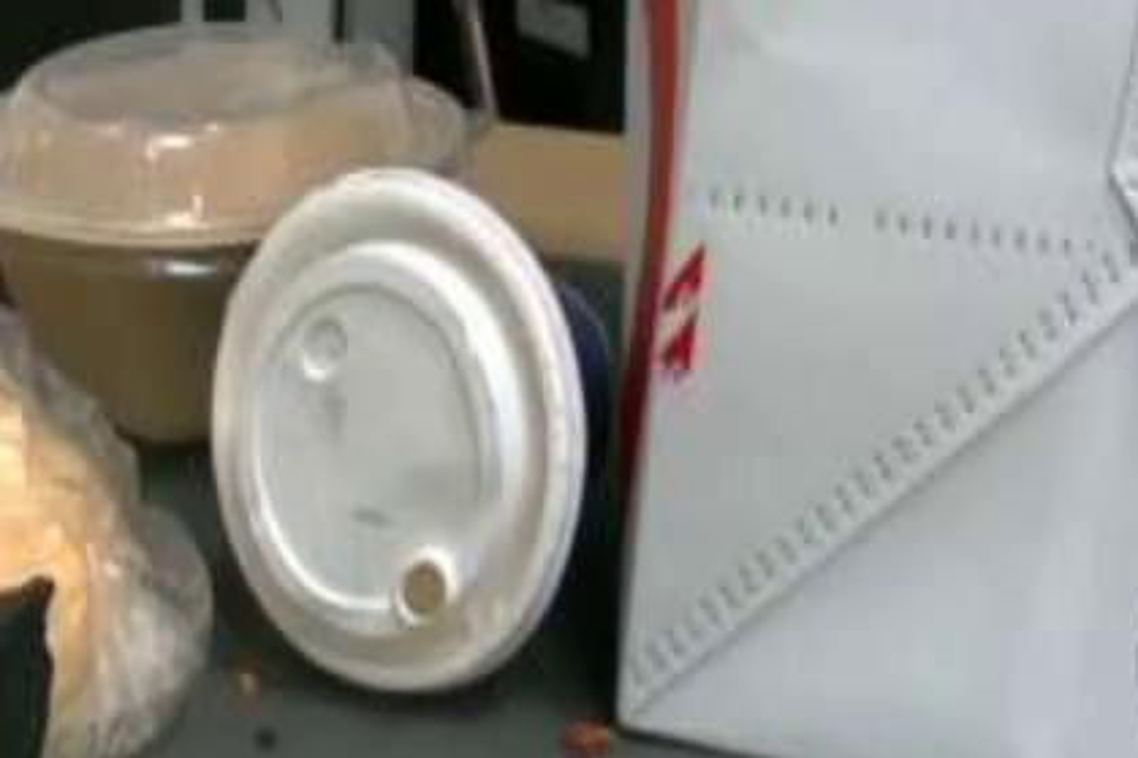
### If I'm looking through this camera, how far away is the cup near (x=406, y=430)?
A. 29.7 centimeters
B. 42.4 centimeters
A. 29.7 centimeters

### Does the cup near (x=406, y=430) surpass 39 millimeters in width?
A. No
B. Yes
B. Yes

